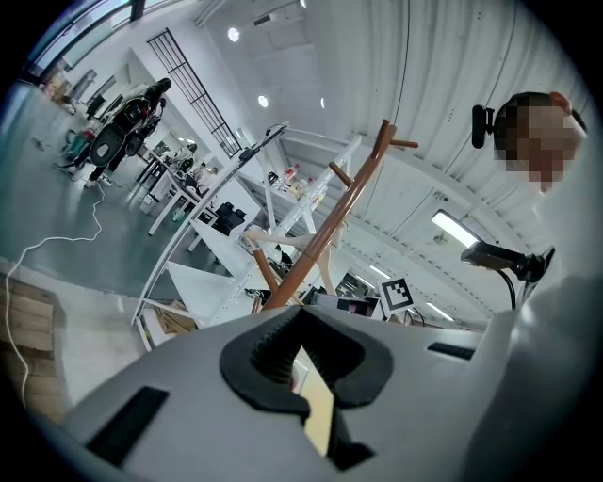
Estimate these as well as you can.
Query: Find a rack. Give the pixel, then the depth in inches.
Result: x=320, y=235, 11 in
